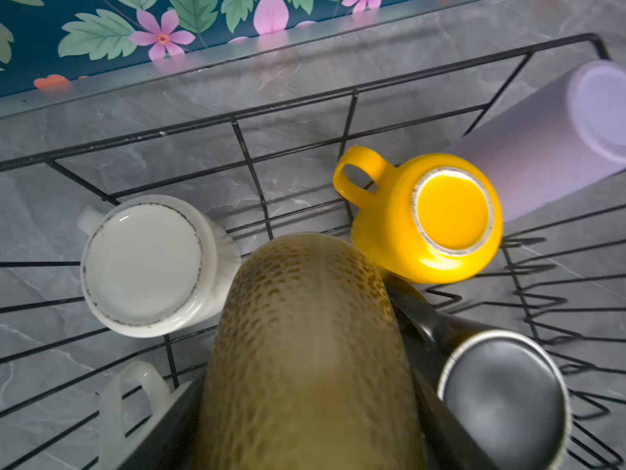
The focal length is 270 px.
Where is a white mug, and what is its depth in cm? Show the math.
Location: (142, 265)
Edge pixels: (145, 195), (173, 331)
Size in the image = √((173 − 145)² + (331 − 195)²) = 139 px
Real size ≈ 8.1 cm
Depth = focal length × real size / size in the image = 270 × 8.1 / 139 = 15.7 cm
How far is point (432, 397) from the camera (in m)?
0.09
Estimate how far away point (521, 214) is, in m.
0.21
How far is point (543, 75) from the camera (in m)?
0.34
